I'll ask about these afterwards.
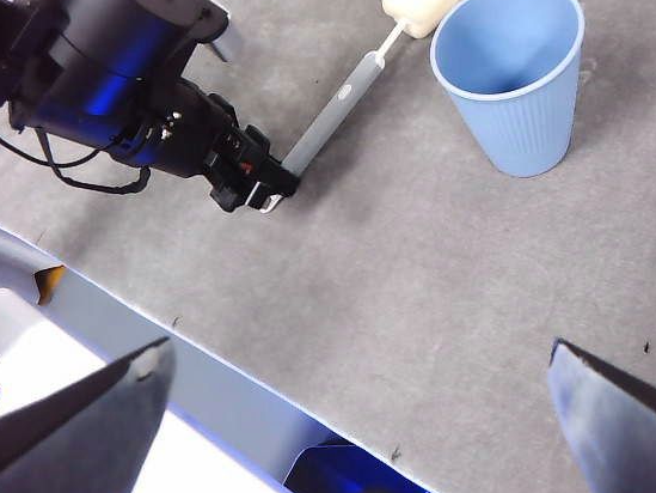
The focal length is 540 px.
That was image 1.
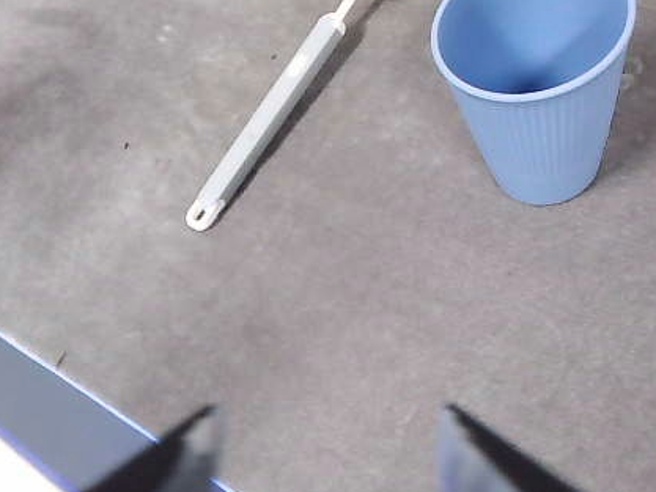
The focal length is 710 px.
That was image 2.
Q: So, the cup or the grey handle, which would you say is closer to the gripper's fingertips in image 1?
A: The cup.
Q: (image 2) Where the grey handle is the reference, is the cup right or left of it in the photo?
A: Right.
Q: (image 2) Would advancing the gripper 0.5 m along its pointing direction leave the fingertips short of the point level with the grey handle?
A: No.
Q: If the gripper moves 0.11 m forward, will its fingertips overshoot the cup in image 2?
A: No.
